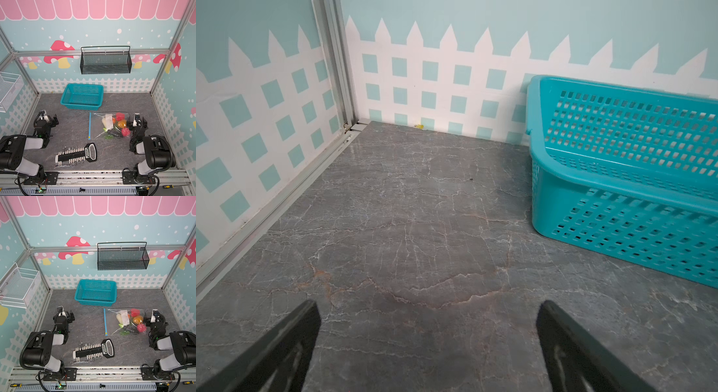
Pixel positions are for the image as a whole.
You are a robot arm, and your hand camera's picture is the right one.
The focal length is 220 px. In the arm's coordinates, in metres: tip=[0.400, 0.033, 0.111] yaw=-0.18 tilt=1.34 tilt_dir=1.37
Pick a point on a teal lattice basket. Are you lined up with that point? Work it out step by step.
Teal lattice basket: pixel (618, 217)
Going straight down, the gripper lands at: (418, 379)
Error right in the image ≈ 0.174 m
Error up in the image ≈ 0.091 m
Image right, in the arm's axes = (cos(yaw), sin(yaw)) = (cos(-0.18), sin(-0.18)) = (0.984, -0.179)
Image up, in the arm's axes = (-sin(yaw), cos(yaw)) = (0.179, 0.984)
Move = error right × image right + error up × image up = 0.174 × (0.984, -0.179) + 0.091 × (0.179, 0.984) = (0.188, 0.058) m
Goal = tip + move = (0.400, 0.033) + (0.188, 0.058) = (0.588, 0.091) m
Length of the move = √(0.188² + 0.058²) = 0.197 m
Lined up (within 0.02 m)? 0.197 ≥ 0.02, so no
